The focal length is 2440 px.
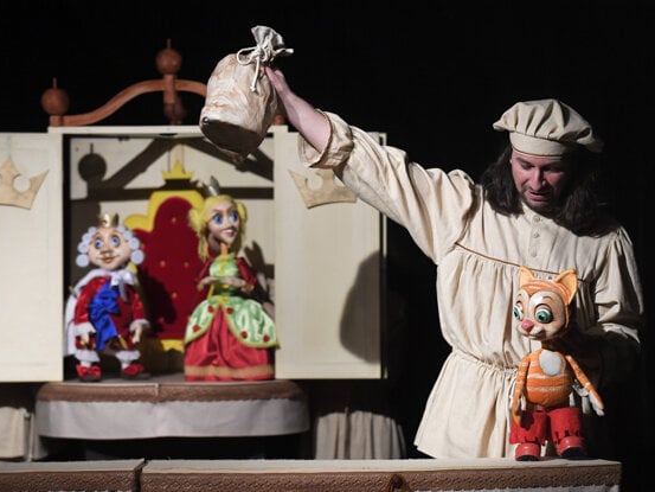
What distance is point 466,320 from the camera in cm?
566

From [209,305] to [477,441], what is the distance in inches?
133

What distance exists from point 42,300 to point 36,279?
8cm

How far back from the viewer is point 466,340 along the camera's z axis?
18.6 feet

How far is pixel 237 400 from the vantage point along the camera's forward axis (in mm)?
8438

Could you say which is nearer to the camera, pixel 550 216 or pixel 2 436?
pixel 550 216

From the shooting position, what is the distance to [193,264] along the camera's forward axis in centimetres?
954

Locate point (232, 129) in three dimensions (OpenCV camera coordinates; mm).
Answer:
(-214, -262, 5509)

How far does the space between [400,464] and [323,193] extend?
3744 millimetres

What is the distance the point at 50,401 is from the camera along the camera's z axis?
28.1 feet

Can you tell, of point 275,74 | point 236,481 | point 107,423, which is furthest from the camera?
point 107,423

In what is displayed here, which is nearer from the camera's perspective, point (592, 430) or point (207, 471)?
point (207, 471)

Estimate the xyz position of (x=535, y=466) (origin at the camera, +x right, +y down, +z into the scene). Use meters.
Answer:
(0.42, 0.44, 4.89)

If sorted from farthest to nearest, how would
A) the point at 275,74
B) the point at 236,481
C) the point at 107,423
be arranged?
the point at 107,423 → the point at 275,74 → the point at 236,481

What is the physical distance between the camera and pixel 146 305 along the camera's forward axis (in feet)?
31.2

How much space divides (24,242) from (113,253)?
0.37 metres

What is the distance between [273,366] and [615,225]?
3.18 meters

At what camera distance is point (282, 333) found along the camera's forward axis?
8.62 meters

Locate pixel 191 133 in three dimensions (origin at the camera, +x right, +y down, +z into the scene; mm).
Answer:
(-491, -405, 8800)

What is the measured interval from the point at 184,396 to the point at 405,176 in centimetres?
286

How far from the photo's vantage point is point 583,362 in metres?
5.42

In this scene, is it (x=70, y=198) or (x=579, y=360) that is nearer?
(x=579, y=360)

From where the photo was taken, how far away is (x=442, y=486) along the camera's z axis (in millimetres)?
4819
